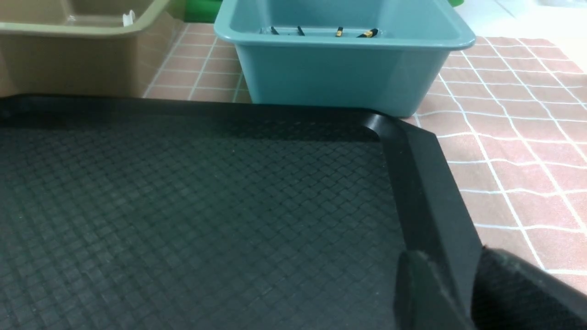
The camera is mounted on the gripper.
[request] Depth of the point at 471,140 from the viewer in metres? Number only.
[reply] 0.406
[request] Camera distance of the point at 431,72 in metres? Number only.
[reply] 0.382
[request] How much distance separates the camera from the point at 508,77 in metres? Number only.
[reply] 0.515
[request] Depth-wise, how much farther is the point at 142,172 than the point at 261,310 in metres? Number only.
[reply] 0.094
